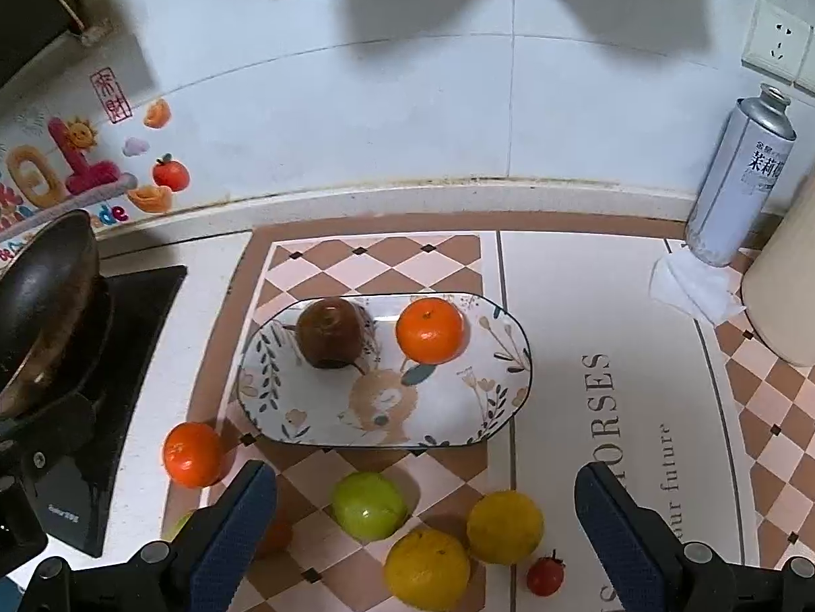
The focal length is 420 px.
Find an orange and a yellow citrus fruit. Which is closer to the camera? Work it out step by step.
Orange: at (428, 330), depth ≈ 35.7 cm
Yellow citrus fruit: at (428, 567), depth ≈ 25.5 cm
Compare the depths: 25.5 < 35.7
Closer to the camera: yellow citrus fruit
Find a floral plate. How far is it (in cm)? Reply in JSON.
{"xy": [387, 400], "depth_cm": 37.6}
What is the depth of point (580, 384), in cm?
37.5
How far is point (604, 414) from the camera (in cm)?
35.8
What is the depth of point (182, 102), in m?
0.36
